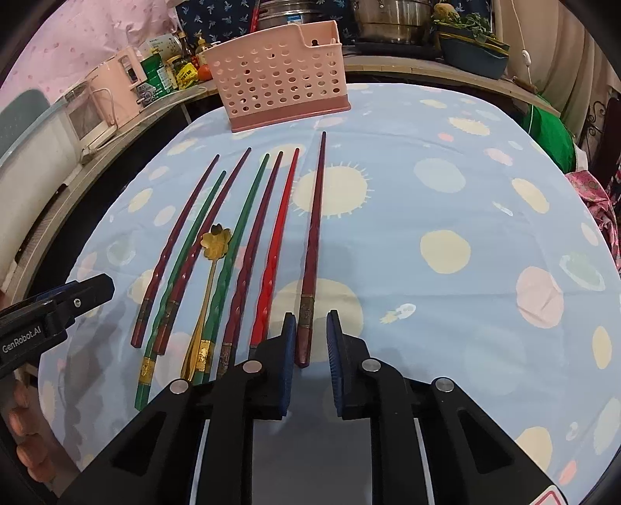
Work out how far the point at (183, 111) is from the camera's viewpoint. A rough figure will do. Approximately 52 cm.
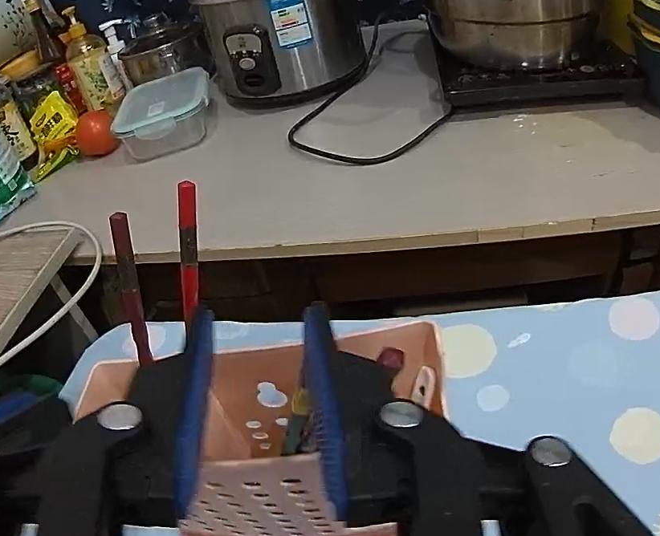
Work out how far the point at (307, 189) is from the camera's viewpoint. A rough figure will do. Approximately 55 cm.
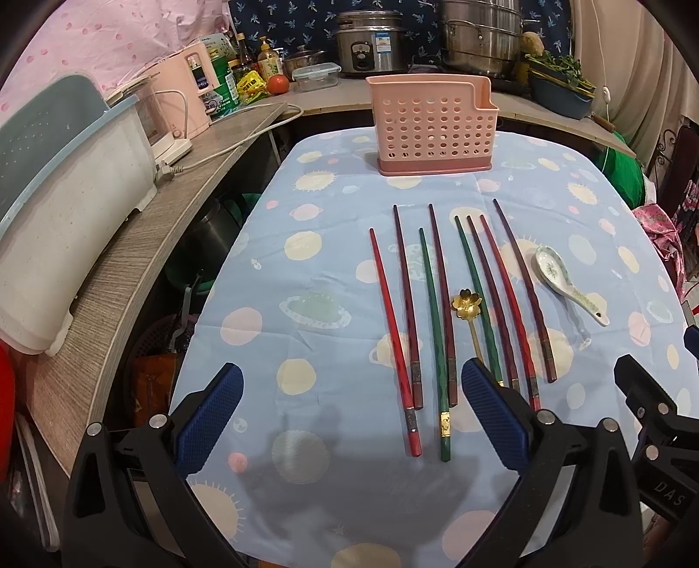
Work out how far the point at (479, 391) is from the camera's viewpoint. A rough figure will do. Approximately 9 cm.
